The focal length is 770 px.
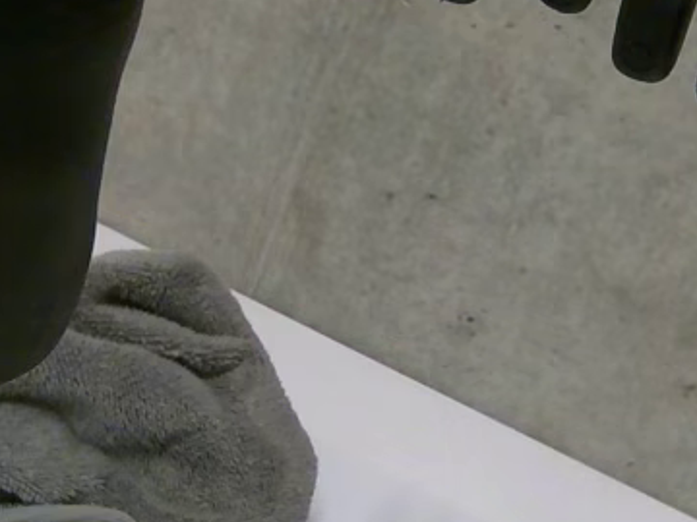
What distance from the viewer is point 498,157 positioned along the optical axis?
66.0 centimetres

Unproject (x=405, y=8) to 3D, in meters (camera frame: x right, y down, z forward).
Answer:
(0.050, -0.220, 0.664)

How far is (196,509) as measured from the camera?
38.0cm

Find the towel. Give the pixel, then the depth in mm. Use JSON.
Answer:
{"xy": [45, 486], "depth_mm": 346}

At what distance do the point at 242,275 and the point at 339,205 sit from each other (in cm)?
12.7

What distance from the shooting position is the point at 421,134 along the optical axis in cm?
68.0

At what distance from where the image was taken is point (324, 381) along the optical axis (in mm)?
661

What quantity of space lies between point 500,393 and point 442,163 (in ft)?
0.719

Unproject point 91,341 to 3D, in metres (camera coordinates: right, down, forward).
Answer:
(-0.122, 0.039, 0.378)

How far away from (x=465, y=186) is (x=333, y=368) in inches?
7.91

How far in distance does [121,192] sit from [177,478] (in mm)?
484

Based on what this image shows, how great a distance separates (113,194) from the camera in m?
0.809

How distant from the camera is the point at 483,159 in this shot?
0.665m

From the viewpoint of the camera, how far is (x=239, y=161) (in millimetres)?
750

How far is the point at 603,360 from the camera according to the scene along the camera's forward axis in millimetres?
660
